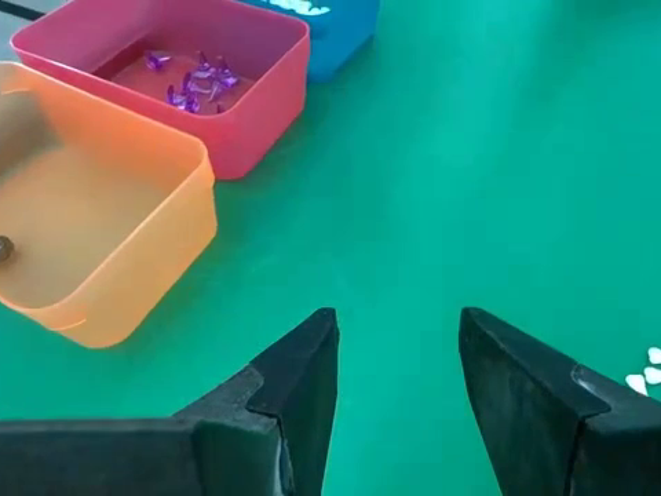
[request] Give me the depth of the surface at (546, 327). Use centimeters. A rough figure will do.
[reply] around 26 cm
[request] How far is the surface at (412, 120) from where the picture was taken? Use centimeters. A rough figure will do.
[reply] around 38 cm
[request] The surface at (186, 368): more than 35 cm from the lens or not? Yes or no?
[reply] no
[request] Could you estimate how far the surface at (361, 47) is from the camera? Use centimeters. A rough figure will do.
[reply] around 44 cm
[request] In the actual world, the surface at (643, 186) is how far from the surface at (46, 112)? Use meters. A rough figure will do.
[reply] around 0.45 m
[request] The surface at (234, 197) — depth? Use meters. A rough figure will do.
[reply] around 0.33 m
